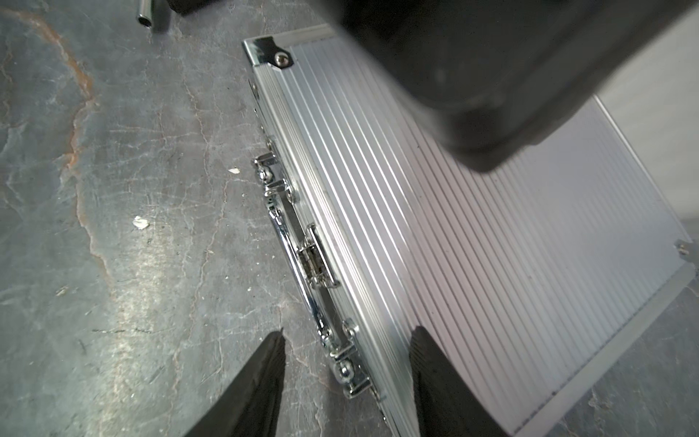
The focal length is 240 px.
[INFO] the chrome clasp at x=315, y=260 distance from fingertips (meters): 0.04
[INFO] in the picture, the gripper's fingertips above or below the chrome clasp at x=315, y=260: below
